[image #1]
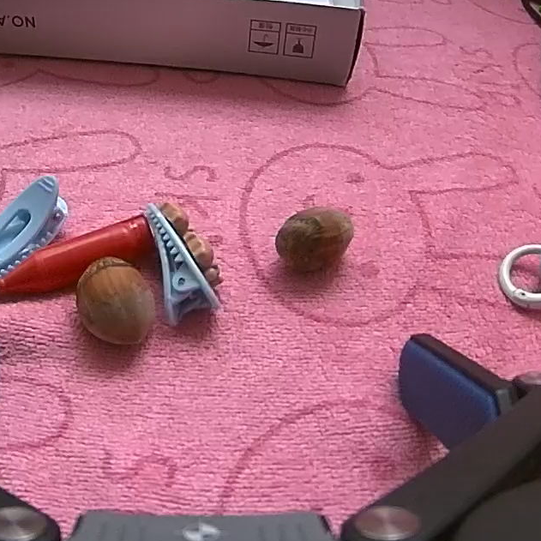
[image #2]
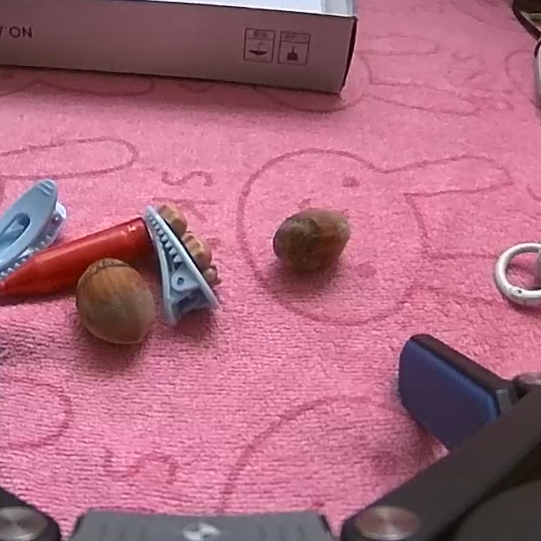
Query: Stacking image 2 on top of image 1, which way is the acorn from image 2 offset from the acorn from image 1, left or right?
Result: left
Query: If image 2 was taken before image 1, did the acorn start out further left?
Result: yes
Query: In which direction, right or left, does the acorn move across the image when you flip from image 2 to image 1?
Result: right
